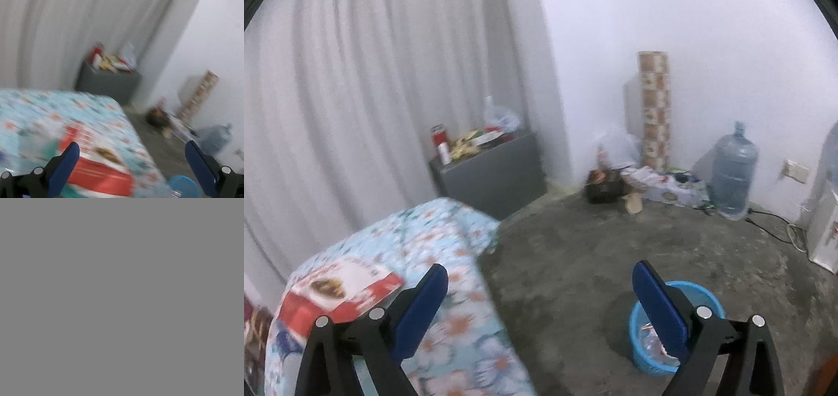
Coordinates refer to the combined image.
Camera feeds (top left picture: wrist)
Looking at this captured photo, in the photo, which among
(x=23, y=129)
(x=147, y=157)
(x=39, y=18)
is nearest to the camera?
(x=23, y=129)

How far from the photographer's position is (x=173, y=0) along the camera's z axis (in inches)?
43.79

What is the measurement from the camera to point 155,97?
1.51 meters

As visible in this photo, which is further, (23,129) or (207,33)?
(207,33)

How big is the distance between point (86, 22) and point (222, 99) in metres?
1.60

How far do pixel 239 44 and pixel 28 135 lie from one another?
1896 millimetres

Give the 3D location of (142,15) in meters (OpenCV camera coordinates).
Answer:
(0.190, -0.884, 1.202)

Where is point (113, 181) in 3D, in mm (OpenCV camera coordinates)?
(-16, 127, 180)

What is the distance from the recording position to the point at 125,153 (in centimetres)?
38.8

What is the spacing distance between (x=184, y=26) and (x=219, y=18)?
0.69 metres

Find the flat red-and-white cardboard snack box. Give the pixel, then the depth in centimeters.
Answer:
(99, 177), 17.8 centimeters

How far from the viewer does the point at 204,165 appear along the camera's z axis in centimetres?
6.9

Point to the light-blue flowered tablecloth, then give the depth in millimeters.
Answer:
(23, 116), 335 millimeters

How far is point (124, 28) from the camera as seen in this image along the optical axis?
4.092 feet

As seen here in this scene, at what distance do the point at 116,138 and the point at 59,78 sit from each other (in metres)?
0.93

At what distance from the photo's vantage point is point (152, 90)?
4.640 ft

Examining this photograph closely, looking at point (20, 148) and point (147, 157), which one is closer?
point (20, 148)

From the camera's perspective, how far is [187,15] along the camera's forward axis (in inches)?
39.82

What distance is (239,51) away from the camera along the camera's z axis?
102.0 centimetres
